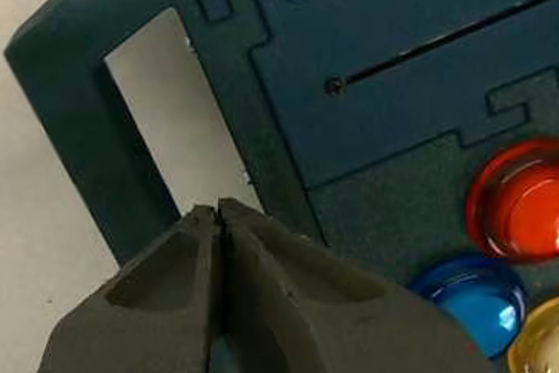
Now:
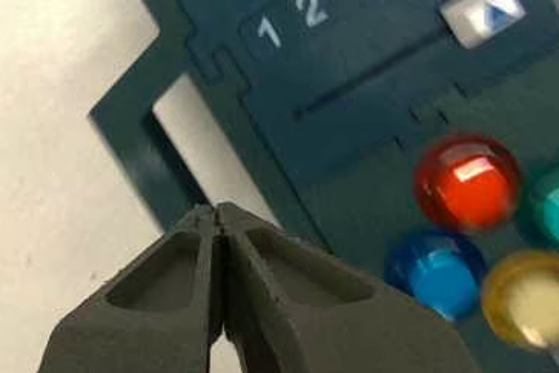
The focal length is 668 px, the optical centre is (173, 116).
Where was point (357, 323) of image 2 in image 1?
on the gripper
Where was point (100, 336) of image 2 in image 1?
on the gripper
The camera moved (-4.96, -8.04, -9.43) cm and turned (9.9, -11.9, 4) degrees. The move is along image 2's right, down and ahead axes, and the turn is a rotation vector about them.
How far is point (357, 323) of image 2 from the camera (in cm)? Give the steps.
In image 1: it moves with the camera, so can't triangulate
Depth ≈ 8.2 cm
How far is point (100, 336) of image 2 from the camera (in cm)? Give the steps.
In image 1: it moves with the camera, so can't triangulate
Depth ≈ 8.0 cm
